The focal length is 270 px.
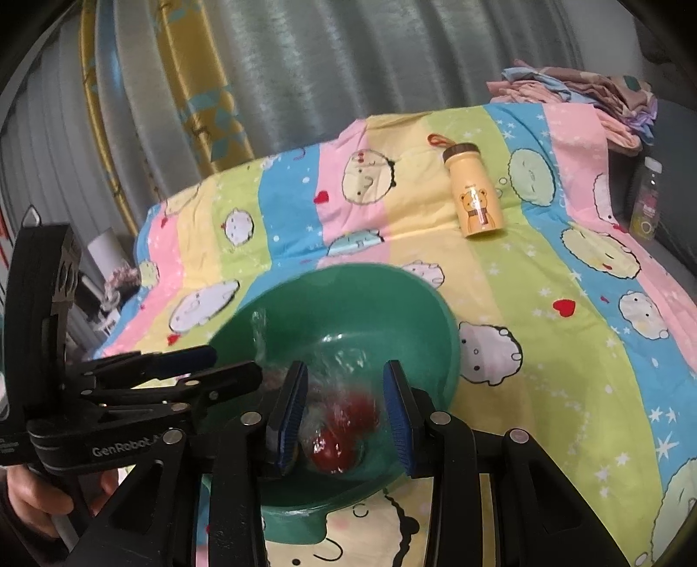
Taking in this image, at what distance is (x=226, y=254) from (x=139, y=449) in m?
0.520

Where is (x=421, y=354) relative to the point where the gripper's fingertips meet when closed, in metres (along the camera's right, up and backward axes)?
(0.061, -0.009, -0.082)

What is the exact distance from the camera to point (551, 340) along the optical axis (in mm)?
192

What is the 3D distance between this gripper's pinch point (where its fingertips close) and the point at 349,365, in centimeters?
11.6

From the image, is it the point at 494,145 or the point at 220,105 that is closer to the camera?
the point at 494,145

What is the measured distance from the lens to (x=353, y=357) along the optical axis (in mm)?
248

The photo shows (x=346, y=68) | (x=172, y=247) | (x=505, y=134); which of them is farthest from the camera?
(x=346, y=68)

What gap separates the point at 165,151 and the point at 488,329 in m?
1.194

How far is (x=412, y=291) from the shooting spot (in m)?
0.200

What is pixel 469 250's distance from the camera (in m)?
0.342

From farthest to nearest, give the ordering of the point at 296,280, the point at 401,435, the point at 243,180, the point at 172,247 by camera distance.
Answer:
the point at 172,247, the point at 243,180, the point at 296,280, the point at 401,435

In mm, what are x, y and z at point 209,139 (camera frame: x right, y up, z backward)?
(-488, 567, -750)

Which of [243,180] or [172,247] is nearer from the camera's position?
[243,180]

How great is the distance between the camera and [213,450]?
0.066 meters

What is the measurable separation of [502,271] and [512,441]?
0.909 feet

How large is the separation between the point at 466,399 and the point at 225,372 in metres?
0.170

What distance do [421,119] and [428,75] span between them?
19.28 inches

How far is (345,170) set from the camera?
0.423 metres

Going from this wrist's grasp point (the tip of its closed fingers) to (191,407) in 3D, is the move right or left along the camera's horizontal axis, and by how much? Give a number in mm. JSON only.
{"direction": "left", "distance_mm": 66}

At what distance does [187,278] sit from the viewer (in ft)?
1.850

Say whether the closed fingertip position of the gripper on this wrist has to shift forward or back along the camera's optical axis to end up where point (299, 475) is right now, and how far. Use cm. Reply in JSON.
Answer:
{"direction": "forward", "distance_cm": 3.1}

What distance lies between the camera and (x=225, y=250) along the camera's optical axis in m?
0.532

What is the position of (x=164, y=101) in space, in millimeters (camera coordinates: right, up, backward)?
(-729, 792, -672)

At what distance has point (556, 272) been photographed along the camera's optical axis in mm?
256

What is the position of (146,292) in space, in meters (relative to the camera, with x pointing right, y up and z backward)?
(-0.534, 0.015, -0.576)

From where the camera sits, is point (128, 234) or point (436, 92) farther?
point (128, 234)

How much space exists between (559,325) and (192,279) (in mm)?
674
